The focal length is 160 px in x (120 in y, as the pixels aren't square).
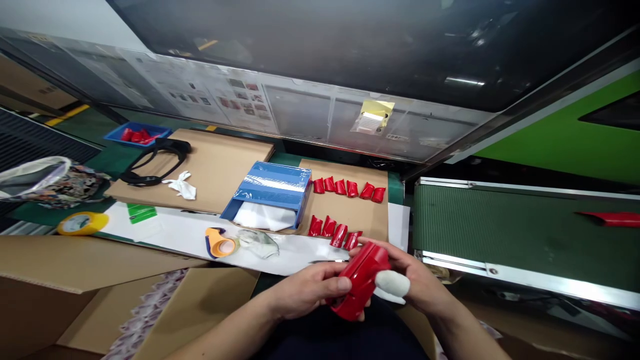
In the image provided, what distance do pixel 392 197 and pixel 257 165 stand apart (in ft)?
2.18

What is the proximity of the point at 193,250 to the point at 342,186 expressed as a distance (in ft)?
2.28

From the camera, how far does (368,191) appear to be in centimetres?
75.8

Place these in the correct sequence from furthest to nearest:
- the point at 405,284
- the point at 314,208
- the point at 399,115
the point at 314,208 > the point at 399,115 > the point at 405,284

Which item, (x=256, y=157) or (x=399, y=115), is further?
(x=256, y=157)

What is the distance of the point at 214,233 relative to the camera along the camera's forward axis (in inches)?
23.29

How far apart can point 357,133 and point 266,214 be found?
1.862 feet

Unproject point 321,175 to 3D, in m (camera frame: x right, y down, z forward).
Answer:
(-0.027, -0.031, 0.812)

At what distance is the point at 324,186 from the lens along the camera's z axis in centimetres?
77.4

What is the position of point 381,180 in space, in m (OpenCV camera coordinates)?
(0.289, 0.005, 0.834)

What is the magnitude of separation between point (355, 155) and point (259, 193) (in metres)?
1.13

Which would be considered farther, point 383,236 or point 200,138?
point 200,138

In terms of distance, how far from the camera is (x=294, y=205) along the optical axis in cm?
57.1

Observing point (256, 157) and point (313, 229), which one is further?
point (256, 157)

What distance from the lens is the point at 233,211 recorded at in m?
0.59

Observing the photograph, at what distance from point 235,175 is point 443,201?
33.52 inches

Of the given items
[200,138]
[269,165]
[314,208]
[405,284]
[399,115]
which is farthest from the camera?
[200,138]

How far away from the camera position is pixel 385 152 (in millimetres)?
672

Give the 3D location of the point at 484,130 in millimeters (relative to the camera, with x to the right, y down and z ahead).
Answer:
(455, -187, 457)

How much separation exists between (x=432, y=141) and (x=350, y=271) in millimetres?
612

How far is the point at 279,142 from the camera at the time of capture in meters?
1.27

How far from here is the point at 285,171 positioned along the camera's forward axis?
636 mm

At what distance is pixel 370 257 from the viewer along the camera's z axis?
0.719 ft
